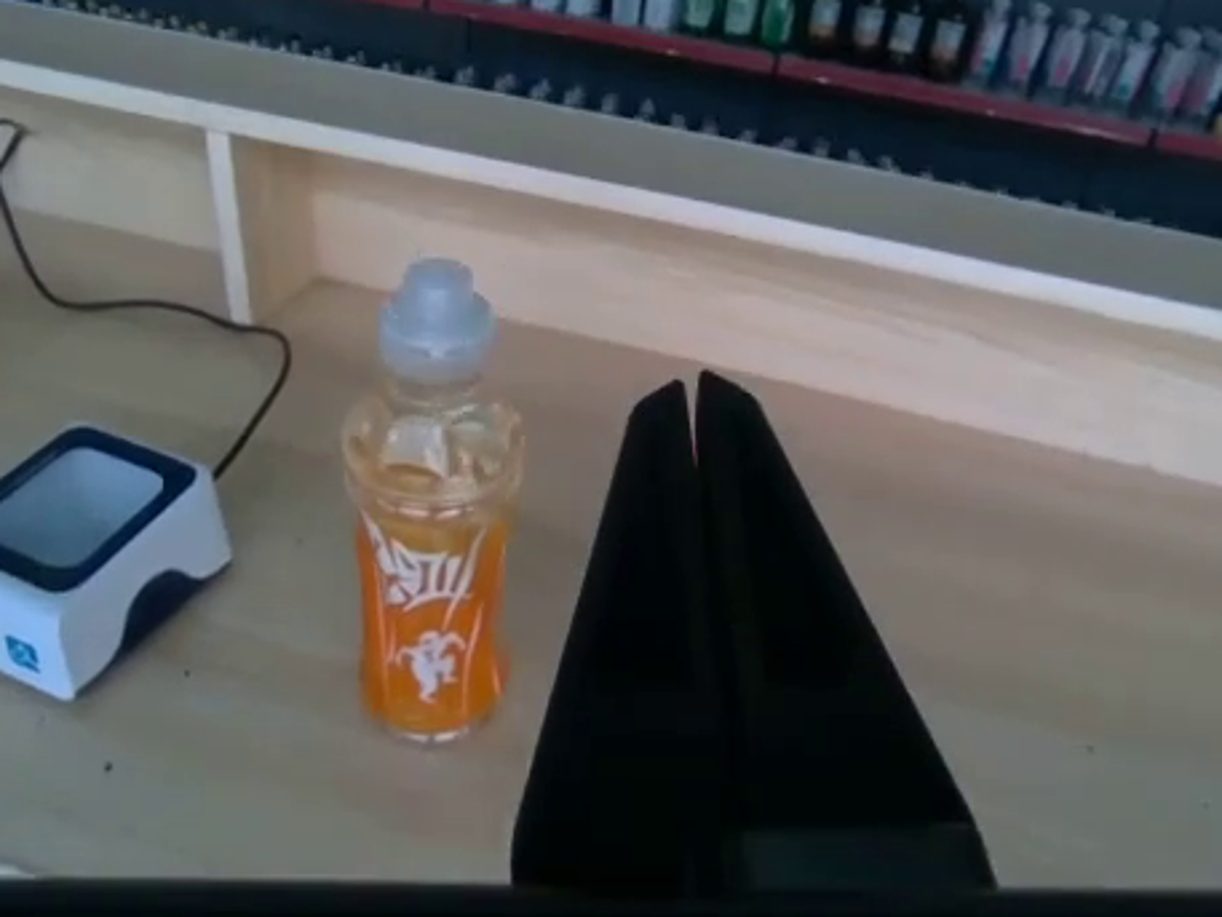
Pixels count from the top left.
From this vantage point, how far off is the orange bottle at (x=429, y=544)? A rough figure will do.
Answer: Approximately 32 centimeters.
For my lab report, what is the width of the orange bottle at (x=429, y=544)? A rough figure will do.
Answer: Approximately 6 centimeters.
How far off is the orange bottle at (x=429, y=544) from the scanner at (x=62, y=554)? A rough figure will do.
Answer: Approximately 19 centimeters.
